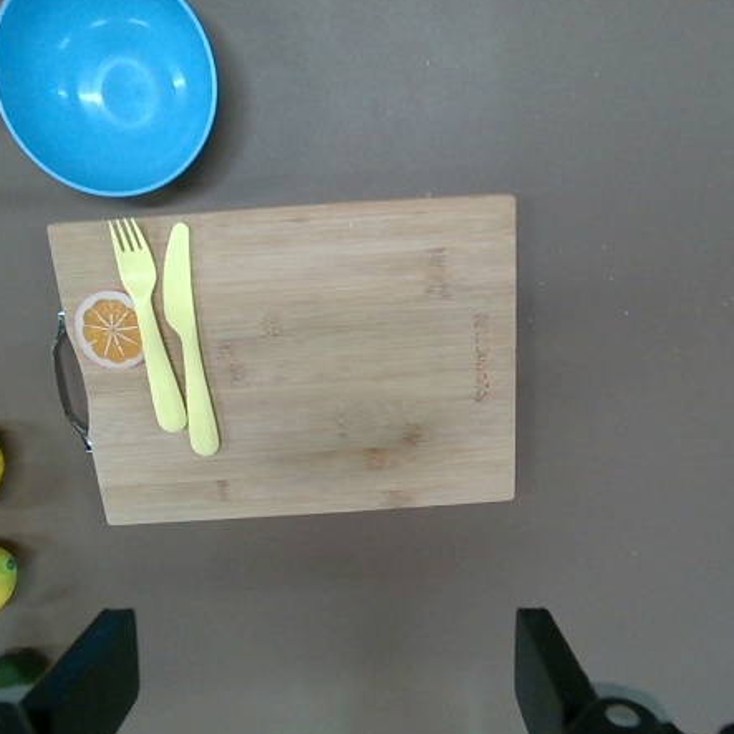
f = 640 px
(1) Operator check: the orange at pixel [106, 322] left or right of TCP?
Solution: left
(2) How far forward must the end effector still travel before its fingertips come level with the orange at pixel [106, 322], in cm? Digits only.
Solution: 30.5
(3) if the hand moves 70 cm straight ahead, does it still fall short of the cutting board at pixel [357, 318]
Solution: No.
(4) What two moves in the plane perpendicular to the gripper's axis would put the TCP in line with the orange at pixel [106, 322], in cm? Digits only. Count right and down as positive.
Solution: [-17.8, -7.7]
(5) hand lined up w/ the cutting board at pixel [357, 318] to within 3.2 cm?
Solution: No.
